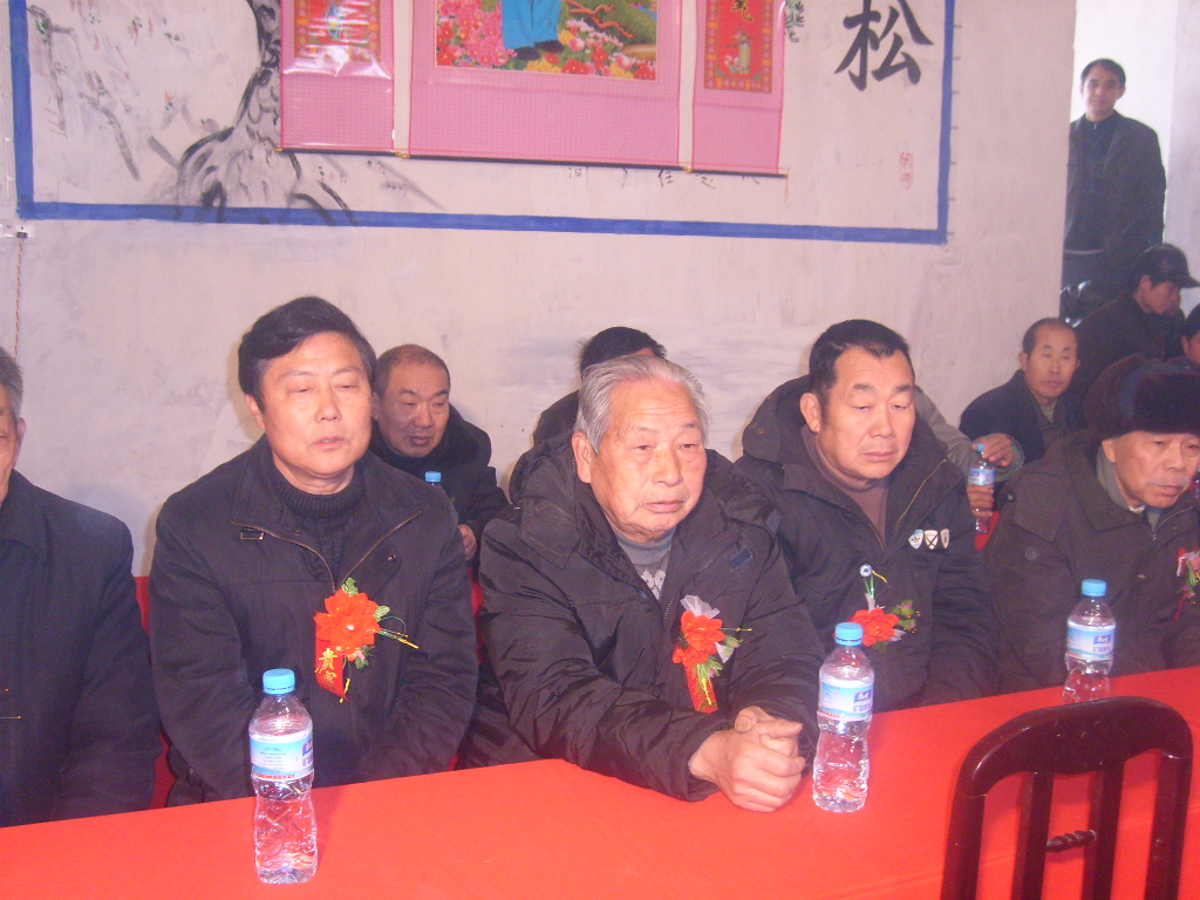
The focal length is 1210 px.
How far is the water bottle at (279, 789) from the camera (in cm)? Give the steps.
Opposite edges: (278, 668), (287, 883)
True size ≈ 22.0 cm
Apparent size = √((287 - 278)² + (883 - 668)²) = 215 px
Distance = focal length × true size / apparent size = 1210 × 22.0 / 215 = 123.8 cm
